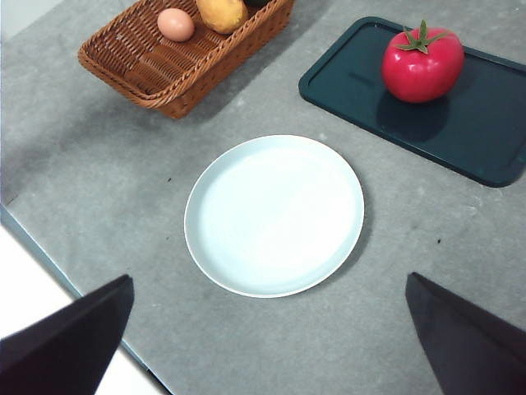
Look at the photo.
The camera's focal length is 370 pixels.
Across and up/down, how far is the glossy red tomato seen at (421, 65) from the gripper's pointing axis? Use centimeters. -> Right 15.2 centimeters, then up 5.9 centimeters.
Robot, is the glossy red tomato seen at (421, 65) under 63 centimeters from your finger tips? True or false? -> True.
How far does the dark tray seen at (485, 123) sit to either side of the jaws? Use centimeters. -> Right 22.9 centimeters.
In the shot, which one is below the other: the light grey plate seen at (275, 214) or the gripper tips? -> The gripper tips.
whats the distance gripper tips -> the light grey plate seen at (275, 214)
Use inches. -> 10.5 inches.
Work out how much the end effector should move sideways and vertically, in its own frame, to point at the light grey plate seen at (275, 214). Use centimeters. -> Right 0.6 centimeters, then down 8.7 centimeters.
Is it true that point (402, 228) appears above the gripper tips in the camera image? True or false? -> True.
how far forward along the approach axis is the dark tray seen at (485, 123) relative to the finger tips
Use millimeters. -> 293 millimeters.
